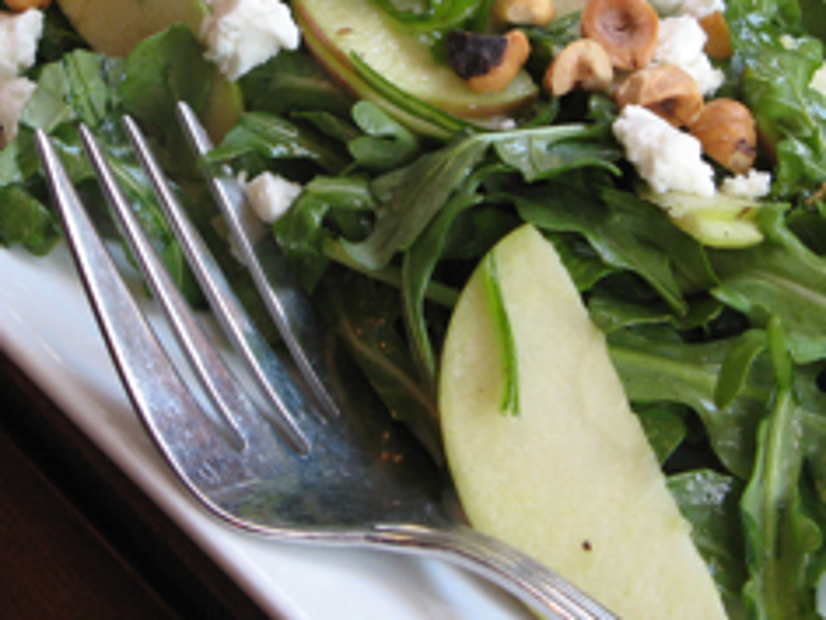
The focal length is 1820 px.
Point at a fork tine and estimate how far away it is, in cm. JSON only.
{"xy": [215, 285], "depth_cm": 25.0}
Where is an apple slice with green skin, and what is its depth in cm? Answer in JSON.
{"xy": [568, 453], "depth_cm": 23.7}
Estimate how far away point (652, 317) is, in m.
0.252
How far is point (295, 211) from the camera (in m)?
0.256
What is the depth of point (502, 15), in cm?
27.1
